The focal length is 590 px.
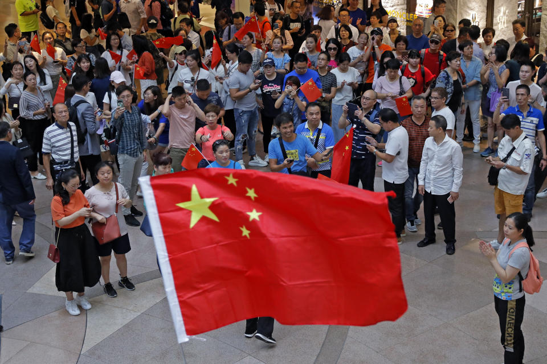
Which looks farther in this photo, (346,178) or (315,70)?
(315,70)

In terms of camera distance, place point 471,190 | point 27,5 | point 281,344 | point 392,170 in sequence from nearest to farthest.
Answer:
point 281,344, point 392,170, point 471,190, point 27,5

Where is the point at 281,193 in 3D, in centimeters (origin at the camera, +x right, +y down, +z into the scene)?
(6, 8, 444)

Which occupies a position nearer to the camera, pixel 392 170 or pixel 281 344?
pixel 281 344

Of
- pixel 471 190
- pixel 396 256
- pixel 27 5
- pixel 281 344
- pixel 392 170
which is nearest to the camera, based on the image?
pixel 396 256

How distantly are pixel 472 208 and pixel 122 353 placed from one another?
238 inches

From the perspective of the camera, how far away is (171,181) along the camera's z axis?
434cm

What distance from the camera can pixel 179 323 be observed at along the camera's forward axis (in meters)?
4.27

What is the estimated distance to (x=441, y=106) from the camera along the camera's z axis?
8.66m

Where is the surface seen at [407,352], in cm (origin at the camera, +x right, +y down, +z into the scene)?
(133, 170, 589)

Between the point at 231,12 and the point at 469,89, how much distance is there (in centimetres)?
779

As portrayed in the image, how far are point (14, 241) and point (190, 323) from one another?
19.1 feet

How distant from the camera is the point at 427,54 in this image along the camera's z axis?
12.0 m

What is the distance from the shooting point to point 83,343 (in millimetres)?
6309

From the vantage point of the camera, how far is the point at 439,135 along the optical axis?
760cm

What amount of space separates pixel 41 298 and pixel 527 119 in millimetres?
7104

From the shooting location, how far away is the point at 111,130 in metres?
9.21

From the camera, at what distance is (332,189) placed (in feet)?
14.2

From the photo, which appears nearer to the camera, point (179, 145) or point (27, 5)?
point (179, 145)

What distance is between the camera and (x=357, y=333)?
20.7 feet

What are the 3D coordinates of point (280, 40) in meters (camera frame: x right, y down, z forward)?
(0.14, -2.77, 11.59)

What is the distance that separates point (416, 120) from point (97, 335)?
5.04 metres

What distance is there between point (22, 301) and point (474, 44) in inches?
390
